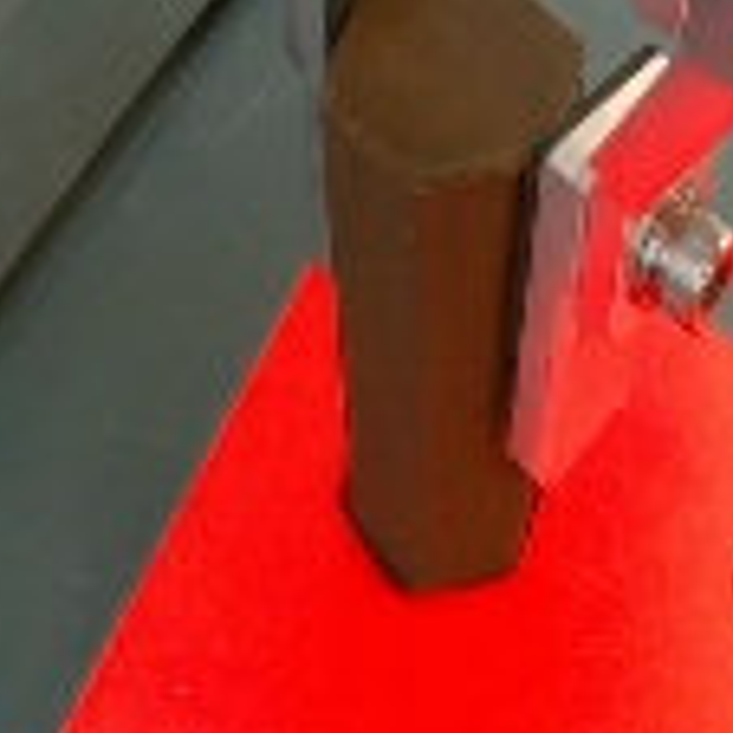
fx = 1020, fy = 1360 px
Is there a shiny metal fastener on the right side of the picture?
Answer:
Yes, a shiny metal fastener is visible on the right.
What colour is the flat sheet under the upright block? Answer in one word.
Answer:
Red
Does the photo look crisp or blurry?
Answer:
The photo looks blurry and low in resolution.
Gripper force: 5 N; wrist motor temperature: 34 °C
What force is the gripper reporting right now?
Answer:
The gripper is reporting a force of 5 N.
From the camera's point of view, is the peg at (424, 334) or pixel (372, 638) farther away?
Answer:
pixel (372, 638)
